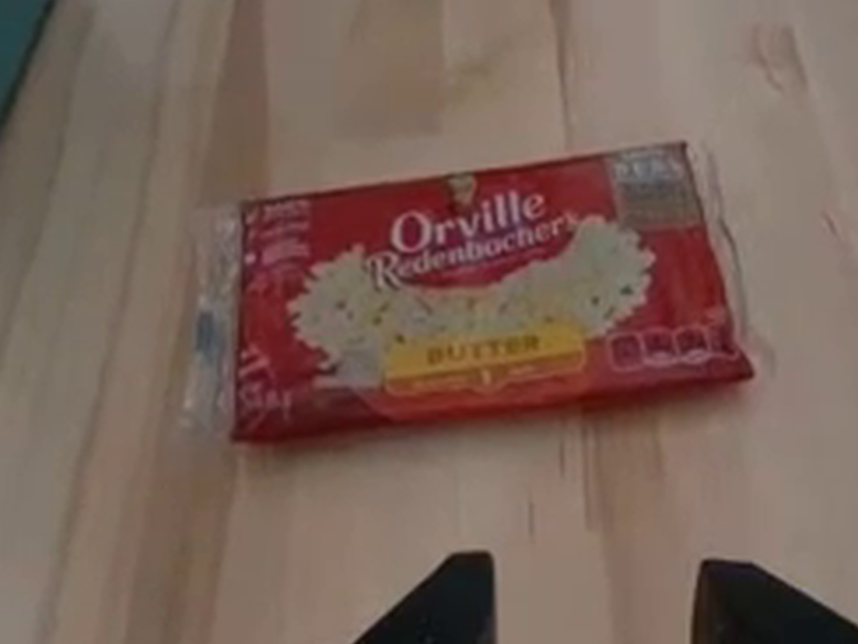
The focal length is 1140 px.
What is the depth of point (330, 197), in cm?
39.6
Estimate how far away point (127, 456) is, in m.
0.355
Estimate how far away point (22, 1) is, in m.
0.470
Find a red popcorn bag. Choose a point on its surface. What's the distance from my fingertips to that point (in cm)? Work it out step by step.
Where the fingertips would meet: pixel (613, 615), depth ≈ 11.0 cm
Red popcorn bag: pixel (495, 288), depth ≈ 36.5 cm
Ahead = object depth - fingertip depth = 36.5 - 11.0 = 25.5 cm
Right of the fingertips ≈ -1.4 cm
Down from the fingertips ≈ -6.0 cm
Distance = √(ahead² + right² + down²) = √(25.5² + (-1.4)² + (-6.0)²) = 26.2 cm
